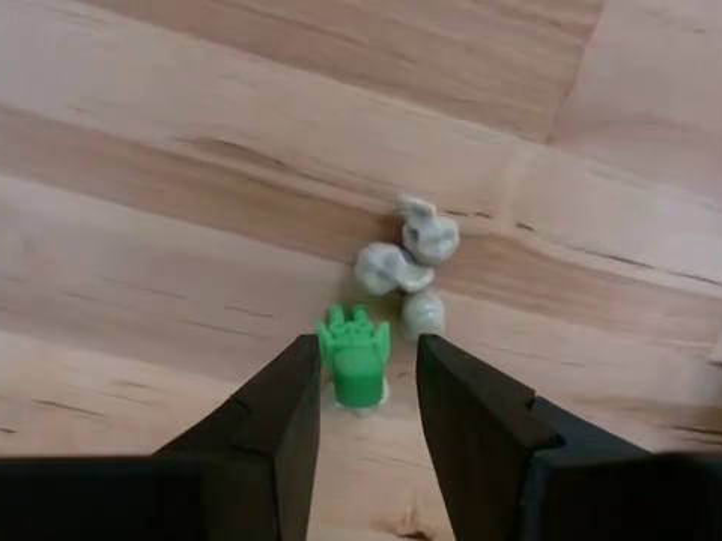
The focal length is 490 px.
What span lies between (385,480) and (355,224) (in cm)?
8.4

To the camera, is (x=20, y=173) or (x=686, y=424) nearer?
(x=20, y=173)

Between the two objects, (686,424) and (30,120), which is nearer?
(30,120)

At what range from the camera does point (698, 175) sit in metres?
0.132

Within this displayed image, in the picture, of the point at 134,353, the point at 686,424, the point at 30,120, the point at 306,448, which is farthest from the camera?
the point at 686,424

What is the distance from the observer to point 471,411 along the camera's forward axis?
0.076 metres

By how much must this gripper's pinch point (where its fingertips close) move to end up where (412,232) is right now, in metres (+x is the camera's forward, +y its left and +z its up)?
(0.013, -0.009, 0.028)

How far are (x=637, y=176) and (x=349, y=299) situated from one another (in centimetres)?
8.2

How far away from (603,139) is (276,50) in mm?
84

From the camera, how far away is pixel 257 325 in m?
0.134

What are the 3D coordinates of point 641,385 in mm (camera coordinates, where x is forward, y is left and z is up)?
(153, -85, -35)

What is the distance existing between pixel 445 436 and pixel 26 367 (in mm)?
118

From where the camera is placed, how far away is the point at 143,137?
0.377ft

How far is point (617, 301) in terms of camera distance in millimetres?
142

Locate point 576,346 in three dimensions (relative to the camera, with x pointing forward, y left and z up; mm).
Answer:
(146, -63, -22)

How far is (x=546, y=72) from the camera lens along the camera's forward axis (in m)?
0.120

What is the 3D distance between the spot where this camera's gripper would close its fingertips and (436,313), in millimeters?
26

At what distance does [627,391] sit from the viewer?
0.501 ft

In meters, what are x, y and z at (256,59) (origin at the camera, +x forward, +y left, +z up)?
(0.112, 0.024, 0.049)

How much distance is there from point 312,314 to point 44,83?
3.40 inches

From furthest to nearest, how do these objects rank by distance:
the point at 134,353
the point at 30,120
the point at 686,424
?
the point at 686,424
the point at 134,353
the point at 30,120

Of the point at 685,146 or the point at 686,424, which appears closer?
the point at 685,146

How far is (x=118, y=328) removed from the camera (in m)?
0.130

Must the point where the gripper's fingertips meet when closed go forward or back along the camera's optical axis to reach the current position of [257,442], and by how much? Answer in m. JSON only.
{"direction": "back", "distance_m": 0.049}

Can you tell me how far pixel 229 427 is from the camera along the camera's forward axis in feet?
0.210

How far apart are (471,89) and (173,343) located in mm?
103

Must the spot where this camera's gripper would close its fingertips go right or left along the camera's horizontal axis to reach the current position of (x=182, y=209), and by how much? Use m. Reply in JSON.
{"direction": "left", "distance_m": 0.049}
